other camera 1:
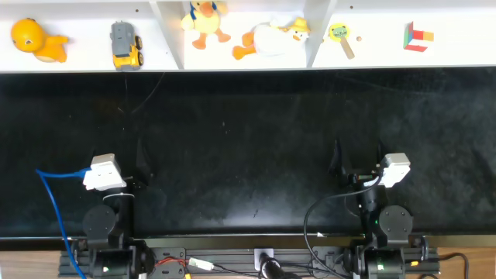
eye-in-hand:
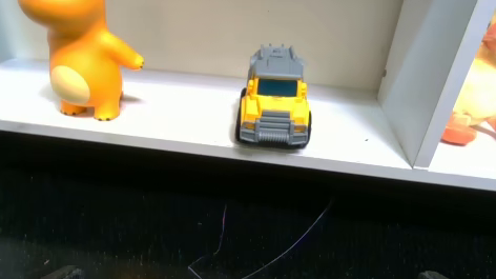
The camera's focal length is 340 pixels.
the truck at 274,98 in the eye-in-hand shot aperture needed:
0.054m.
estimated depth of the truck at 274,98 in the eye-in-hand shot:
0.274m.
